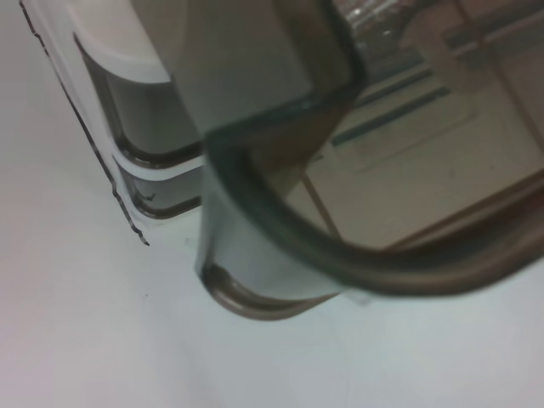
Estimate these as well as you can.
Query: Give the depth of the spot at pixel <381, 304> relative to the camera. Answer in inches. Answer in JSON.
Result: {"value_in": 12.4}
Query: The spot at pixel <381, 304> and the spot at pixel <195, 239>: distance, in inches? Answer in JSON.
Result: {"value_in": 4.7}
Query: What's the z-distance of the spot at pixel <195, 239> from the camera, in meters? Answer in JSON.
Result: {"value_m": 0.312}
